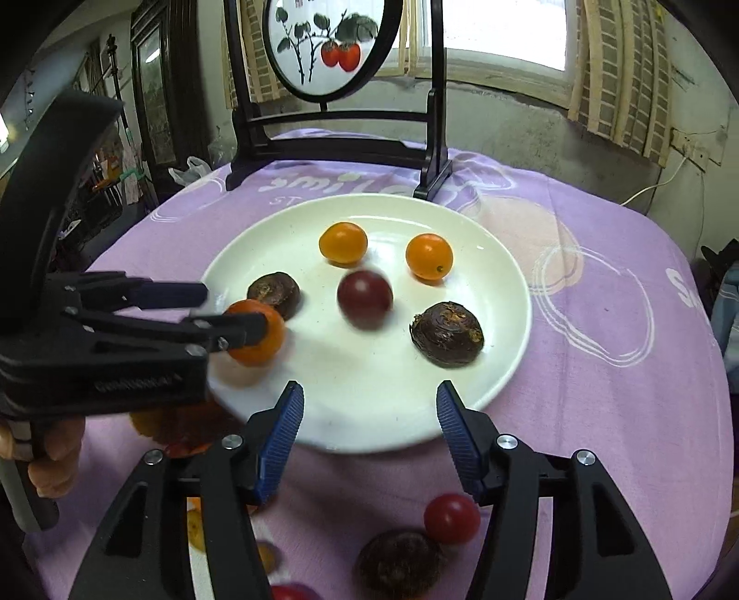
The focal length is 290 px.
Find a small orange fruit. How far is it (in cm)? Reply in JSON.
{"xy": [429, 257], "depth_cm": 20.8}
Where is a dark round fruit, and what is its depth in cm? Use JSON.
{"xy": [447, 334], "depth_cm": 16.5}
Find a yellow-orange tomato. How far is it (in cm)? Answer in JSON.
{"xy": [342, 242], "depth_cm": 22.8}
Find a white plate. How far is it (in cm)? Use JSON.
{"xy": [370, 388], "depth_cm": 17.1}
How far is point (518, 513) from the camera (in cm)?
4.7
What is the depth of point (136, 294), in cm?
12.7
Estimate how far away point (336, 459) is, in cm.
14.8
